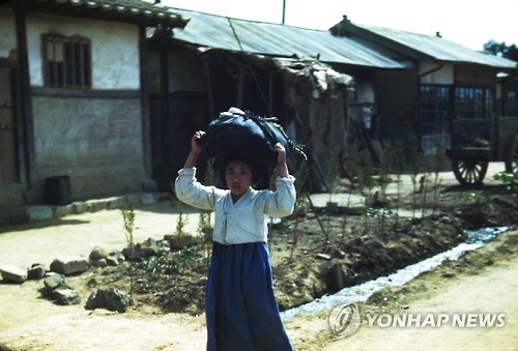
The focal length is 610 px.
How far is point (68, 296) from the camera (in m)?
5.059
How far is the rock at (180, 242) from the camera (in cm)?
676.2
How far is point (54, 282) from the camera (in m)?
5.289
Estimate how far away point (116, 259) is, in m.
6.281
